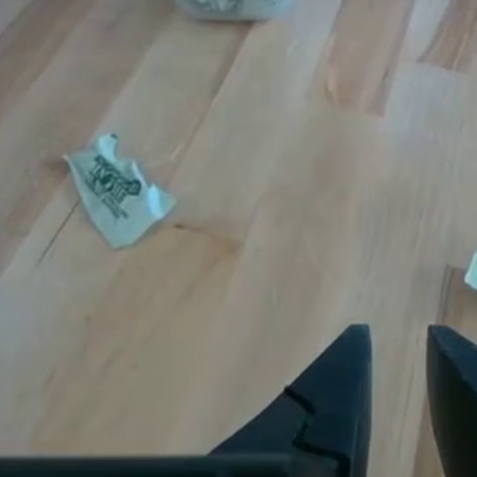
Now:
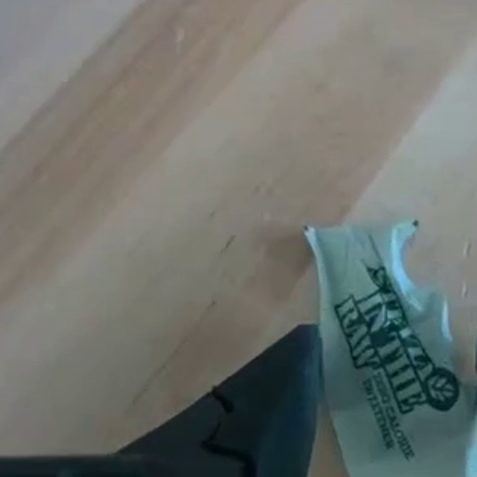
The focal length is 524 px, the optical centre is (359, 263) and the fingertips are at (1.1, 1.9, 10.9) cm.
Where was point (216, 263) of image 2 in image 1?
[21, 181]
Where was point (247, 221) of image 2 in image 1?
[34, 158]
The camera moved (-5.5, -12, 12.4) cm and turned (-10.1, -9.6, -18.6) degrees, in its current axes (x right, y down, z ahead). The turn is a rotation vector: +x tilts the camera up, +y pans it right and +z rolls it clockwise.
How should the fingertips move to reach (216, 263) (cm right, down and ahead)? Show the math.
In image 1: (21, 181)
Lens distortion: small
With the camera's turn undone = (21, 181) rotated by (10.1, 9.6, 18.6) degrees = (173, 6)
Parallax in y = 6 - 263 = -257 px
Pixels from centre = 6 - 263 = -257 px
Depth = (focal length × move down - pixels from centre × move ahead) / parallax = (524 × (-12) - (-257) × 12.4) / (-257) = (-6288 - (-3186.8)) / (-257) = -3101.2 / (-257) = 12.1 cm
Right of the camera = (x - centre x) × depth / focal length = (216 - 359) × 12.1 / 524 = -3.3 cm
Down from the camera = (y - centre y) × depth / focal length = (263 - 263) × 12.1 / 524 = 0.0 cm
From the fingertips = (right, down, depth) - fingertips = (-3.3, 0.0, 12.1) - (1.1, 1.9, 10.9) = (-4.4, -1.9, 1.2) cm
Would closing now pinch that exact spot? no
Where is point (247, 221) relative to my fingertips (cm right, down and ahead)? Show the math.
In image 1: (34, 158)
Lens distortion: small
With the camera's turn undone = (34, 158) rotated by (10.1, 9.6, 18.6) degrees = (190, -14)
Parallax in y = -14 - 221 = -235 px
Pixels from centre = -14 - 263 = -277 px
Depth = (focal length × move down - pixels from centre × move ahead) / parallax = (524 × (-12) - (-277) × 12.4) / (-235) = (-6288 - (-3434.8)) / (-235) = -2853.2 / (-235) = 12.1 cm
Right of the camera = (x - centre x) × depth / focal length = (247 - 359) × 12.1 / 524 = -2.6 cm
Down from the camera = (y - centre y) × depth / focal length = (221 - 263) × 12.1 / 524 = -1.0 cm
From the fingertips = (right, down, depth) - fingertips = (-2.6, -1.0, 12.1) - (1.1, 1.9, 10.9) = (-3.7, -2.9, 1.2) cm
Would closing now pinch that exact spot? no
